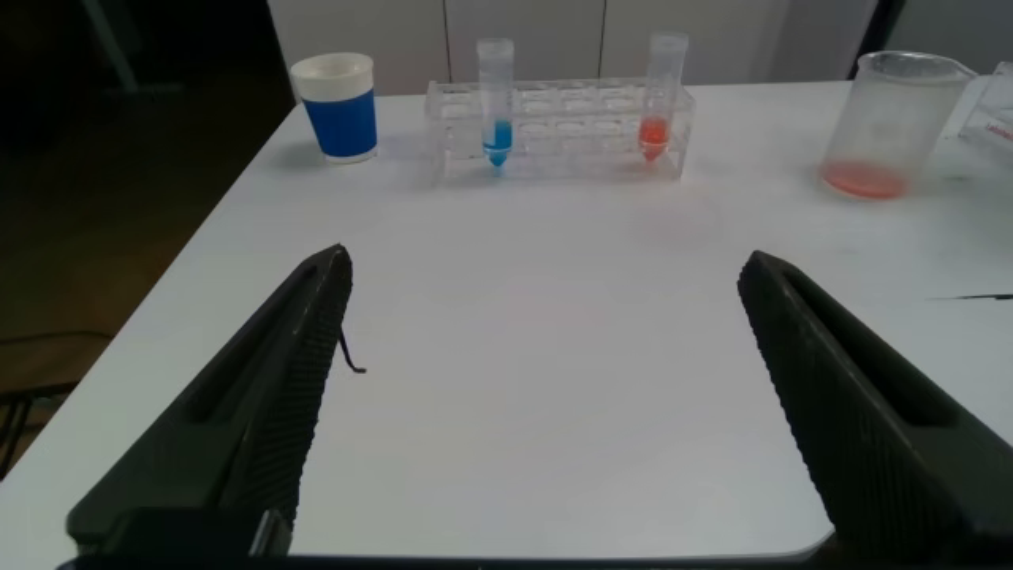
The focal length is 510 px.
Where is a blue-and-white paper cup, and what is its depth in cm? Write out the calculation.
Pixel: (345, 103)
Edges: (330, 54), (336, 162)
Span in pixels = sqrt((336 - 330)^2 + (162 - 54)^2) = 108 px
True span: about 10.7 cm
Distance from the camera = focal length * true span / span in pixels = 510 * 10.7 / 108 = 50.5 cm
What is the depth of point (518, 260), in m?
0.396
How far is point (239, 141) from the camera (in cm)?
231.8
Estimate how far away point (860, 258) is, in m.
0.386
